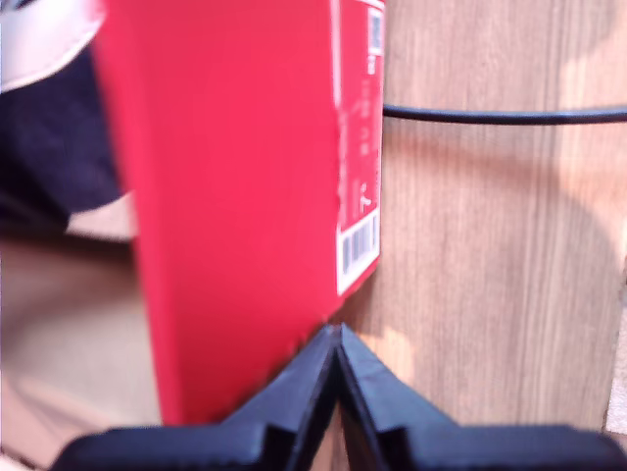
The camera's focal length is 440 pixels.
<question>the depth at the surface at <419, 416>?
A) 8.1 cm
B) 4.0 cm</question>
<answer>A) 8.1 cm</answer>
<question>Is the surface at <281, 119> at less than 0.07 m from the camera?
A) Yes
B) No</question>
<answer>B) No</answer>
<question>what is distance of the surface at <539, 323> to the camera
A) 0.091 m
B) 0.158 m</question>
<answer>B) 0.158 m</answer>
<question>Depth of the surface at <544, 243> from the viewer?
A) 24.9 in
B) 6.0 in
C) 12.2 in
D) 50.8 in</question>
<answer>B) 6.0 in</answer>
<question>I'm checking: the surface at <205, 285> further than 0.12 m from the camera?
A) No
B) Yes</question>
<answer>A) No</answer>
